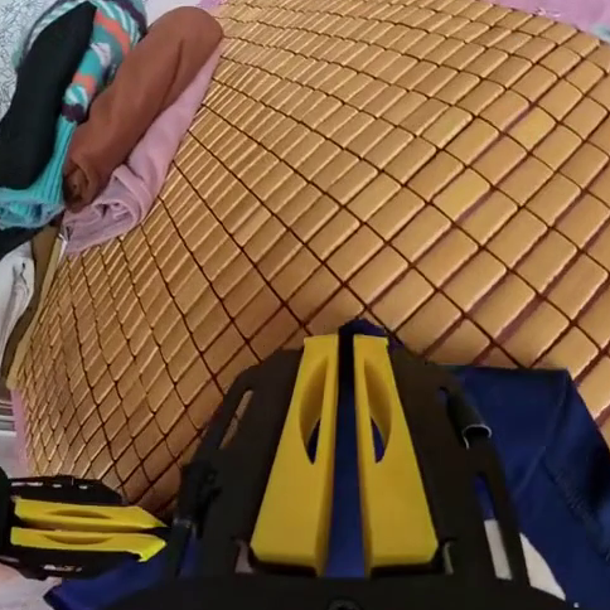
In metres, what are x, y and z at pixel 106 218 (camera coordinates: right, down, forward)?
(-0.277, -0.123, 0.449)

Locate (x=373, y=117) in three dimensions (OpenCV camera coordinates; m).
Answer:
(0.058, -0.169, 0.292)

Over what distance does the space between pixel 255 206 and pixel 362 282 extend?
0.464 ft

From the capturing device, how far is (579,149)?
0.636 feet

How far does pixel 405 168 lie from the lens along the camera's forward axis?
0.842ft

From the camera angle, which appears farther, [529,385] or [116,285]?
[116,285]

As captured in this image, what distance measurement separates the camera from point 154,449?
30.3 cm

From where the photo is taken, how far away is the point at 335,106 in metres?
0.320

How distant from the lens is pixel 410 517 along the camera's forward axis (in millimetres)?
58

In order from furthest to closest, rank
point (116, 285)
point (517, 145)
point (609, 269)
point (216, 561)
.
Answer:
point (116, 285), point (517, 145), point (609, 269), point (216, 561)

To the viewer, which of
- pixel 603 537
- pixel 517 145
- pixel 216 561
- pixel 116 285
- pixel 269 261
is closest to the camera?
pixel 216 561

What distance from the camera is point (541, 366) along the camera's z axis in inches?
6.78

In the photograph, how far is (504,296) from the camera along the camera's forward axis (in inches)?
7.69

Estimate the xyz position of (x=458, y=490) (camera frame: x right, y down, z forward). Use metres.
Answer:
(0.031, 0.038, 0.061)

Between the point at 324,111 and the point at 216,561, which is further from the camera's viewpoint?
the point at 324,111

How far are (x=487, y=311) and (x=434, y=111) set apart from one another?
17.9cm

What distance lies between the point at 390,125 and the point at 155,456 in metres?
0.363

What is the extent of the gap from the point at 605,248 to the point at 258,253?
263 mm

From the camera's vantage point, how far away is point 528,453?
151 millimetres

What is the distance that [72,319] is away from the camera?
46.2 centimetres

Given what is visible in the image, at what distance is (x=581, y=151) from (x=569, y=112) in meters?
0.043

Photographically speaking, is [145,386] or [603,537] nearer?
[603,537]

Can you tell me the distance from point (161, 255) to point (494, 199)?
0.329 metres
